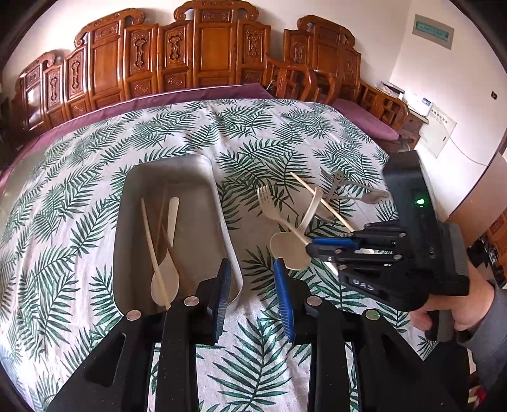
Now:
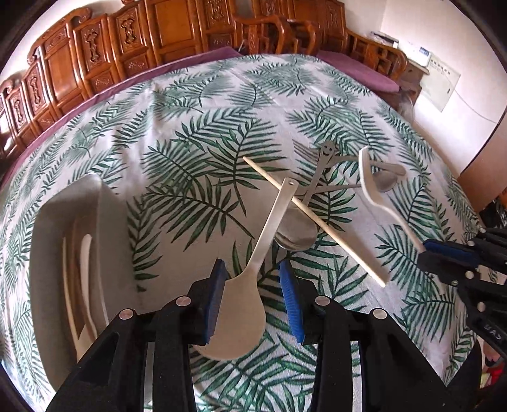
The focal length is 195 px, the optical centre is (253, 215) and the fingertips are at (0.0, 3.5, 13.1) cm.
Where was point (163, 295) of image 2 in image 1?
[245, 240]
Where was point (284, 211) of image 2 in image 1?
[317, 204]
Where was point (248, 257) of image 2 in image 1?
[296, 224]
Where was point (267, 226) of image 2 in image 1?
[309, 207]
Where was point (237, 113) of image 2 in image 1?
[281, 145]
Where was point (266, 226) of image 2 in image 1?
[309, 206]
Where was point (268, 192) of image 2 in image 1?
[306, 193]
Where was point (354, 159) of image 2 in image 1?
[355, 183]
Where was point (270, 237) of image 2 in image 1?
[311, 212]
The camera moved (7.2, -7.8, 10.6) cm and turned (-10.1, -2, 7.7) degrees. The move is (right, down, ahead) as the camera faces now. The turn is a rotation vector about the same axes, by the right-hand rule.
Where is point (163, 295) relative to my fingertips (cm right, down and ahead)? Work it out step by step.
Same point in image 1: (245, 240)
Lens distortion: too large to triangulate
Depth by eye ≈ 14.1 cm
Right of the camera ≈ -7.4 cm
Down from the camera ≈ 6.6 cm
From the fingertips = (right, down, depth) - fingertips = (-7.4, 6.6, 14.1) - (0.0, 3.5, 13.1) = (-7.4, 3.1, 1.0) cm
Between the fingers? no
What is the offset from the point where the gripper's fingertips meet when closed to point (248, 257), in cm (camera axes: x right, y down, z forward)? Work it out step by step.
Same point in image 1: (296, 224)
Lens distortion: small
Corrected for the turn = (296, 224) rotated by (10.1, 2, -7.7) degrees = (302, 183)
Shift in y = 183 - 257 = -74 px
Pixels from centre = 183 - 215 = -32 px
Depth = (focal length * move down - pixels from centre * move ahead) / shift = (195 * (-7.8) - (-32) * 10.6) / (-74) = (-1521 - (-339.2)) / (-74) = -1181.8 / (-74) = 16.0 cm
Right of the camera = (x - centre x) * depth / focal length = (248 - 253) * 16.0 / 195 = -0.4 cm
Down from the camera = (y - centre y) * depth / focal length = (257 - 215) * 16.0 / 195 = 3.4 cm
From the fingertips = (right, down, depth) - fingertips = (-0.4, 3.4, 16.0) - (0.0, 3.5, 13.1) = (-0.4, -0.1, 2.9) cm
Between the fingers? no
